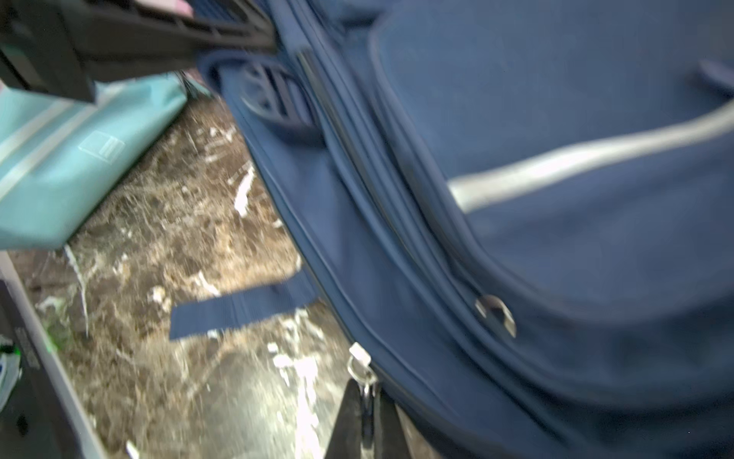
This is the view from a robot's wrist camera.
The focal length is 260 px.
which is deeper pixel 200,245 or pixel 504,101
Pixel 200,245.

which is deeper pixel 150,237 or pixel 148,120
Pixel 148,120.

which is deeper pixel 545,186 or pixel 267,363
Pixel 267,363.

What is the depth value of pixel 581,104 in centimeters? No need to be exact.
9 cm.

